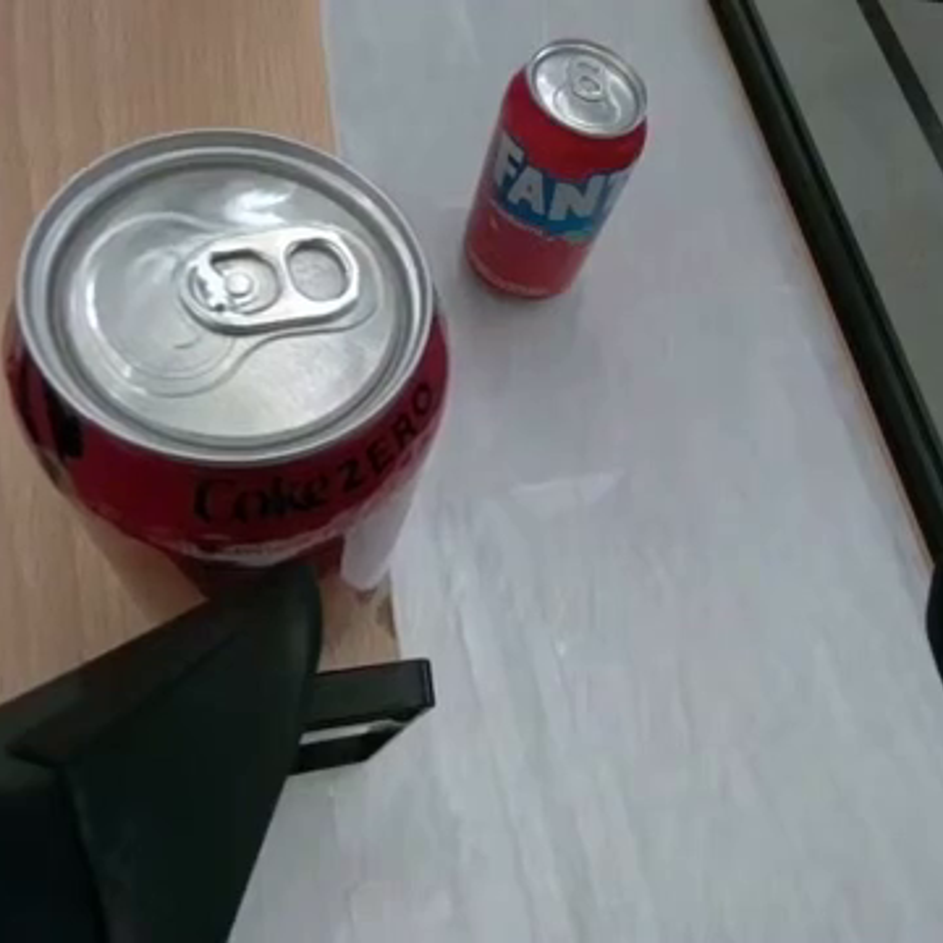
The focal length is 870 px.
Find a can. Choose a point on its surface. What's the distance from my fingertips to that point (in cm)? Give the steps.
Where the fingertips would meet: pixel (635, 621), depth ~ 10.9 cm
Can: pixel (569, 132), depth ~ 36.2 cm
Ahead = object depth - fingertip depth = 36.2 - 10.9 = 25.3 cm
Right of the fingertips ~ -0.3 cm
Down from the fingertips ~ -16.2 cm
Distance = sqrt(ahead**2 + right**2 + down**2) = sqrt(25.3**2 + (-0.3)**2 + (-16.2)**2) = 30.0 cm
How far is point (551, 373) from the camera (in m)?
0.450
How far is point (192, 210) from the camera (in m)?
0.120
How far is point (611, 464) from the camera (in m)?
0.438
